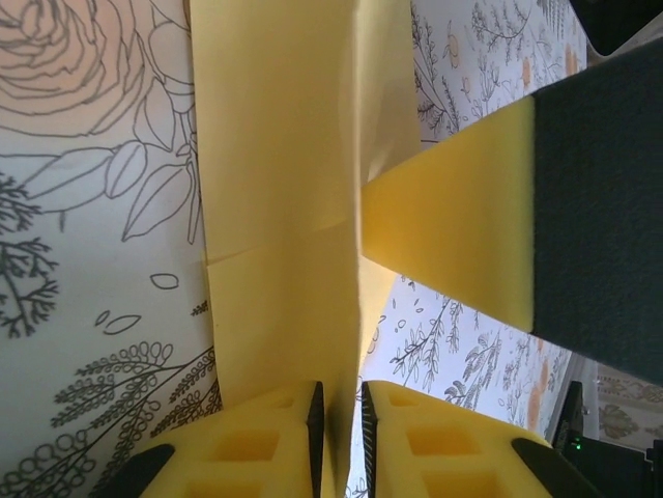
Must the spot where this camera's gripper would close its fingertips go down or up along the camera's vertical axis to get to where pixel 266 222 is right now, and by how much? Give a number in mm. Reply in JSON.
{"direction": "up", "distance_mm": 40}

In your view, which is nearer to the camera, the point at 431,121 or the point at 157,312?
the point at 157,312

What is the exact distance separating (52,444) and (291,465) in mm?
37

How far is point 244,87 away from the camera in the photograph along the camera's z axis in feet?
0.28

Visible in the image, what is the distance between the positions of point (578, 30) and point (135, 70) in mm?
527

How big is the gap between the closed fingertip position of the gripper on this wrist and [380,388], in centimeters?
1.4

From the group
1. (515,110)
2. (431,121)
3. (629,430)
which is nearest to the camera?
(515,110)

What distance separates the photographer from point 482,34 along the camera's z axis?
20.3 cm

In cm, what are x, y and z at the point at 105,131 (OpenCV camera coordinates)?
(-3.8, -1.9, 6.5)

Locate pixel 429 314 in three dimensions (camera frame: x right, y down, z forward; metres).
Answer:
(0.038, 0.026, 0.162)

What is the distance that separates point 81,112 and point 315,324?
0.197 ft

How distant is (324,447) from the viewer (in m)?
0.10

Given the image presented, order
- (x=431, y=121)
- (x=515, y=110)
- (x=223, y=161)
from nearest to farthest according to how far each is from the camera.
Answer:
1. (x=515, y=110)
2. (x=223, y=161)
3. (x=431, y=121)

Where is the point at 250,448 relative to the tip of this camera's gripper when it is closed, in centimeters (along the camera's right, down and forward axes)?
(-1.7, 0.1, -2.2)

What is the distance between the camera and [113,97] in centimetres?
6.6

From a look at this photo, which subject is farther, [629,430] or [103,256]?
[629,430]

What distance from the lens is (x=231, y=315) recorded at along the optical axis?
8.5 centimetres

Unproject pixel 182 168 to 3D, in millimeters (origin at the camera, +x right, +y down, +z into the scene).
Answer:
(-29, -15, 76)

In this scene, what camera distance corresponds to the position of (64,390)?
0.06m

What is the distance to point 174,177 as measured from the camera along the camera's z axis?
0.07 m

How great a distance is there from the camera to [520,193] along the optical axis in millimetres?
59

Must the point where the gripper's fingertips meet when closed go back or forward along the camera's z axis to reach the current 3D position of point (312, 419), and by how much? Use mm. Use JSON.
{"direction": "back", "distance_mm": 18}

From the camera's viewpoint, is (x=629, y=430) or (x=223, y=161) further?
(x=629, y=430)

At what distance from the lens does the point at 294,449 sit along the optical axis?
0.203ft

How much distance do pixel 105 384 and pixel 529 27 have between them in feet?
1.06

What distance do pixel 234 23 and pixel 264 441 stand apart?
0.265ft

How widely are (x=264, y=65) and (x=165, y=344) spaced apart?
0.197ft
